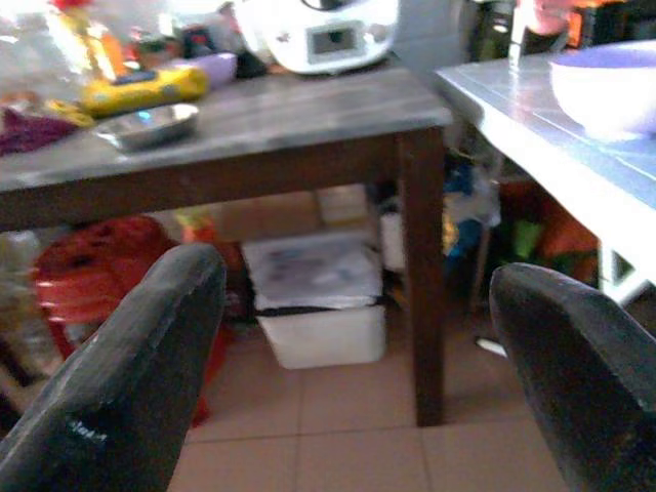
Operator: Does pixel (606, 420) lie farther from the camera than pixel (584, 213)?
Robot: nope
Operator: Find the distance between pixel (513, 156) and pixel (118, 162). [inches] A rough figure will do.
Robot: Roughly 20 in in a straight line.
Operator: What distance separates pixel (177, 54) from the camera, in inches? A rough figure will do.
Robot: That's 40 in.
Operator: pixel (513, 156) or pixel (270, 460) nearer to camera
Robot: Should be pixel (513, 156).
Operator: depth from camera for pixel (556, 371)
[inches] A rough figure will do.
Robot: Around 3 in.
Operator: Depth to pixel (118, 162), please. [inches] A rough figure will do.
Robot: Pixel (118, 162) sits about 22 in away.
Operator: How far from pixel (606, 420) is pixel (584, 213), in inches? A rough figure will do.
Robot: Straight line: 12 in.
